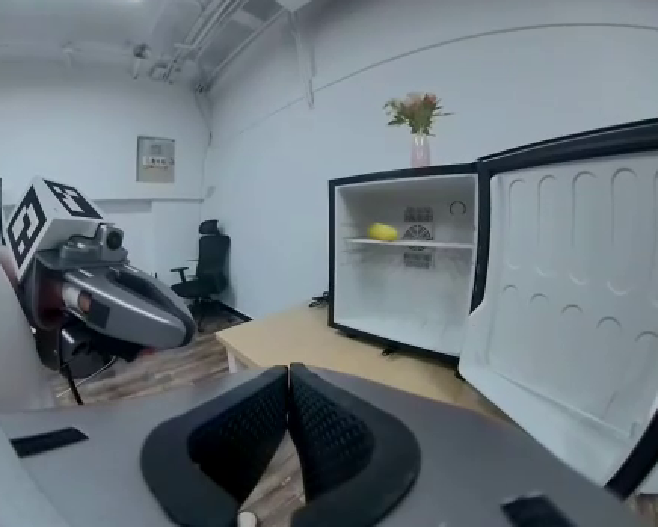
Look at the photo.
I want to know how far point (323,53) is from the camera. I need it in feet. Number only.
4.5
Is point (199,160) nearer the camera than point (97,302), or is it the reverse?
point (97,302)
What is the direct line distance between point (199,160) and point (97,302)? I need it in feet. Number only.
10.1
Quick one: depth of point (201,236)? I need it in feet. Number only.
8.0
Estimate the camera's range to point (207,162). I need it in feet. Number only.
8.2
